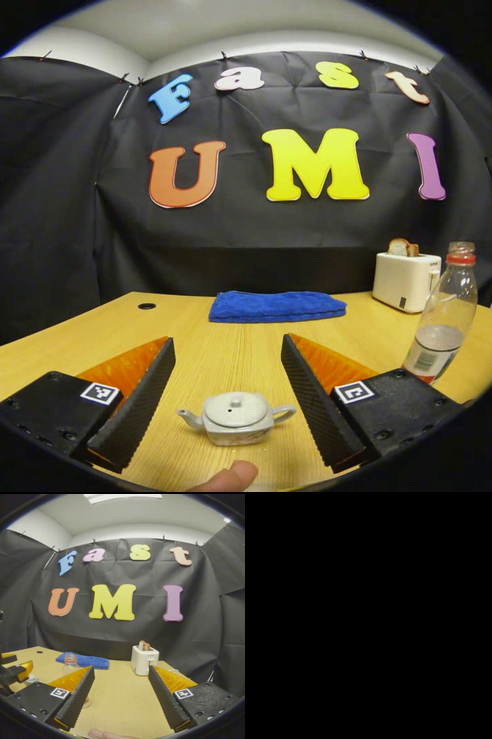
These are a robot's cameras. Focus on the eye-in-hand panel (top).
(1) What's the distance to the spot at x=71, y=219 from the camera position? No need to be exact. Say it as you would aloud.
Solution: twenty-five inches
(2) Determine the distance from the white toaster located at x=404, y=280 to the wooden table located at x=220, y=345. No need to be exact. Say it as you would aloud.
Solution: eighteen inches
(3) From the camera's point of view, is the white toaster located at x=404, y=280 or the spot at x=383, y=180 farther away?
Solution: the spot at x=383, y=180
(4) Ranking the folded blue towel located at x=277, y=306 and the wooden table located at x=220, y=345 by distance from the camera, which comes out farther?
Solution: the folded blue towel
